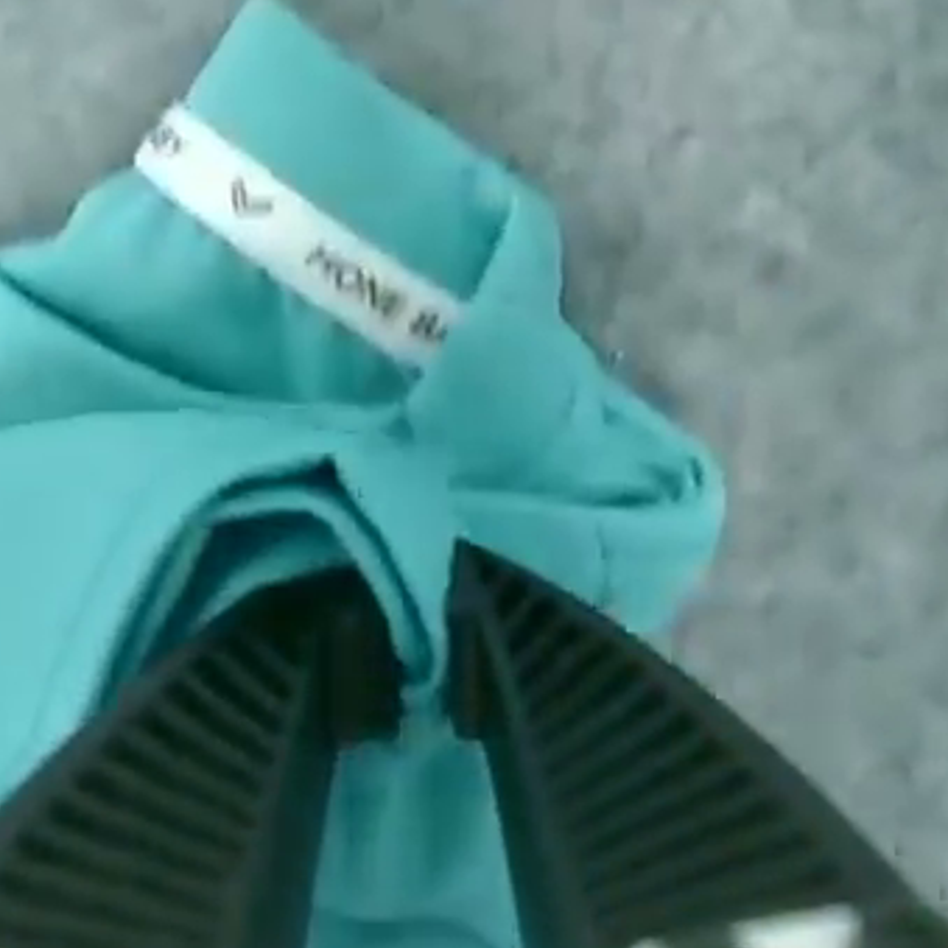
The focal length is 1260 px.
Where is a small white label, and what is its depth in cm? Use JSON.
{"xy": [272, 225], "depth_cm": 15.2}
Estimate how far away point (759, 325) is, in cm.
17.8
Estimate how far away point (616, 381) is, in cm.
17.7
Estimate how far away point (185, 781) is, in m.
0.094
